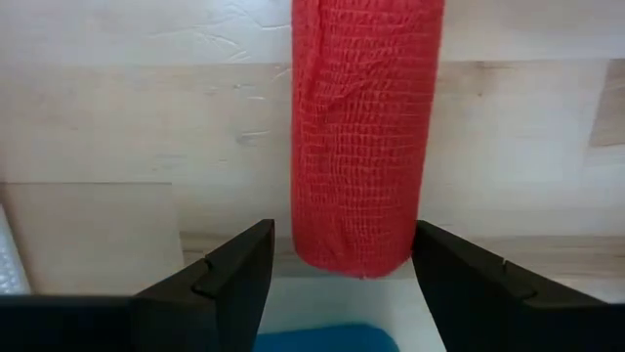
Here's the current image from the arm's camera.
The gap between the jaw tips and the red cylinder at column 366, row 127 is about 4 centimetres.
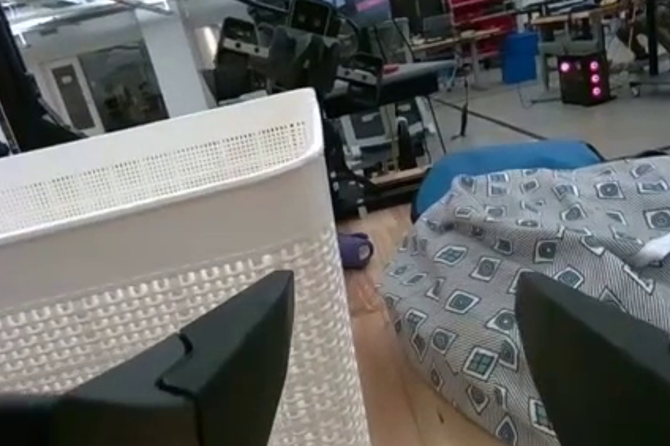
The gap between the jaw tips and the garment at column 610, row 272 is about 22 centimetres.
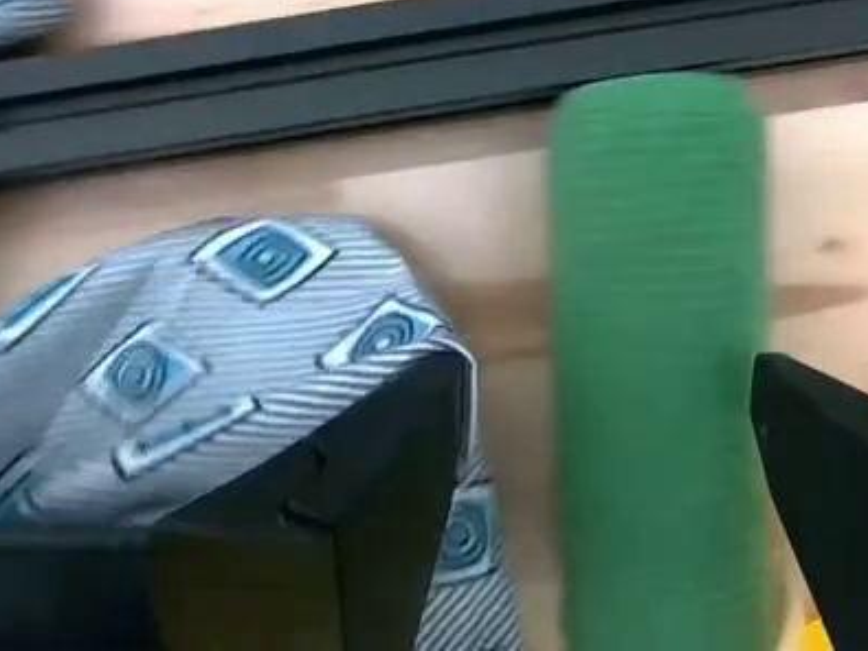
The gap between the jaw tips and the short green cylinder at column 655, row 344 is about 1 centimetre.
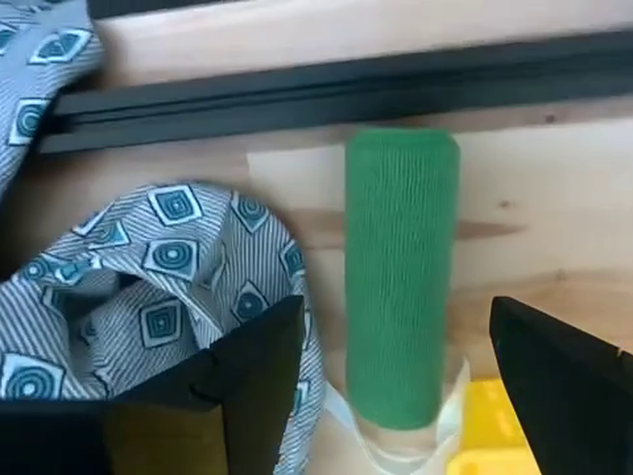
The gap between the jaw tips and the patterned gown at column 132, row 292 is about 10 centimetres.
